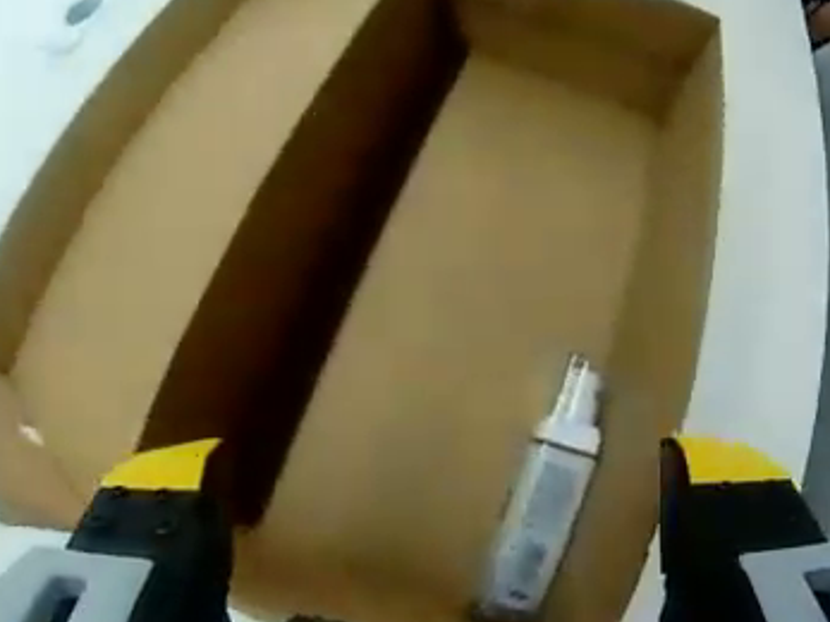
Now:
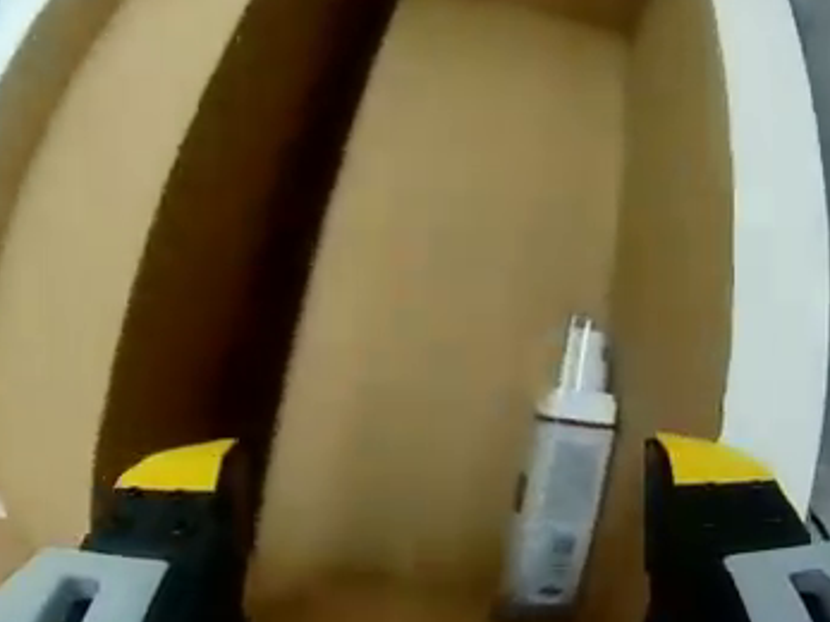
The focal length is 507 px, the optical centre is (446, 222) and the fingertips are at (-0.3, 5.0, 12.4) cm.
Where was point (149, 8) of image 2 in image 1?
[246, 43]
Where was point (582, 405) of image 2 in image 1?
[571, 434]
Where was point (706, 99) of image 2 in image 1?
[706, 183]
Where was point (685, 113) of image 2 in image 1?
[689, 191]
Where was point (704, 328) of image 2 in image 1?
[677, 387]
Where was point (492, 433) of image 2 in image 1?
[491, 448]
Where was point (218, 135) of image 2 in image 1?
[294, 174]
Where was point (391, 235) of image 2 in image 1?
[427, 272]
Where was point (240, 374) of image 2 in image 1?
[277, 374]
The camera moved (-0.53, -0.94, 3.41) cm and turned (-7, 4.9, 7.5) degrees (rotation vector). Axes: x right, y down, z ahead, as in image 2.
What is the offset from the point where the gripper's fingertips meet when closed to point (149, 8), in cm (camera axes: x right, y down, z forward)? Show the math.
Match in image 1: (246, 43)
Lens distortion: too large to triangulate
Depth by eye ≈ 19.0 cm
Right of the camera ≈ -13.8 cm
Down from the camera ≈ -9.9 cm
From the fingertips = (right, down, depth) - fingertips = (-13.8, -9.9, 19.0) - (-0.3, 5.0, 12.4) = (-13.5, -14.9, 6.6) cm
If I closed now, would that point be between the fingertips? no
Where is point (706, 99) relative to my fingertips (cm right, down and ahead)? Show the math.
Match in image 1: (706, 183)
Lens distortion: large, but it has little effect on this depth
With the camera's turn undone = (706, 183) rotated by (7, -4.9, -7.5) degrees = (647, 92)
Disparity in x = 647 - 706 = -59 px
Pixels from centre = 647 - 446 = 201 px
Depth = (focal length × move right - pixels from centre × move ahead) / disparity = (507 × (-0.53) - 201 × 3.41) / (-59) = (-268.71 - 685.41) / (-59) = -954.12 / (-59) = 16.2 cm
Right of the camera ≈ 9.4 cm
Down from the camera ≈ -4.4 cm
From the fingertips = (right, down, depth) - fingertips = (9.4, -4.4, 16.2) - (-0.3, 5.0, 12.4) = (9.7, -9.4, 3.8) cm
If I closed now, would that point be between the fingertips? no
